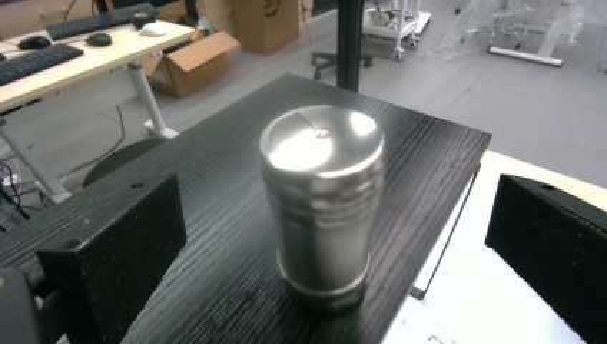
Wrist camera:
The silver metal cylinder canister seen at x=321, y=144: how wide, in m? 0.035 m
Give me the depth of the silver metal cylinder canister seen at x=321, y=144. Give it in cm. 9.3 cm
